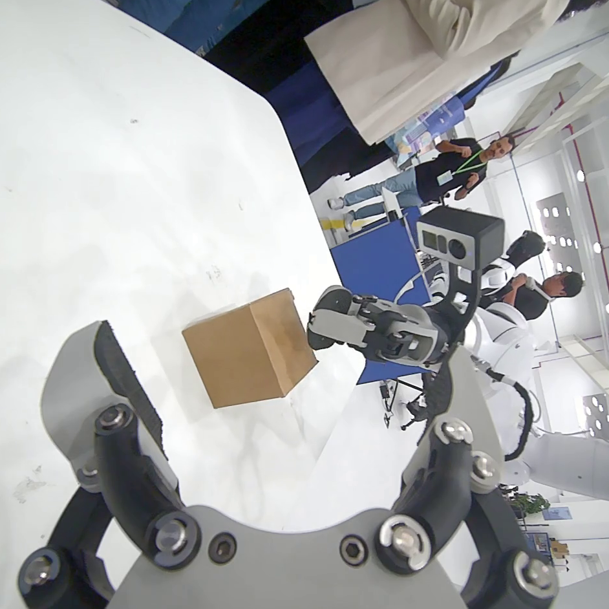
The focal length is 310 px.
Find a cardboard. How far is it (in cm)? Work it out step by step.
Location: (251, 353)
Edges: (235, 309), (270, 398)
Apparent size = sqrt((270 - 235)**2 + (398 - 309)**2) = 96 px
Actual size ~ 8.1 cm
Depth = focal length * actual size / apparent size = 310 * 8.1 / 96 = 26.2 cm
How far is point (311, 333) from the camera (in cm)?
27.3
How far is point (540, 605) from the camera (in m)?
0.052
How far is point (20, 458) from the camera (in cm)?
16.2
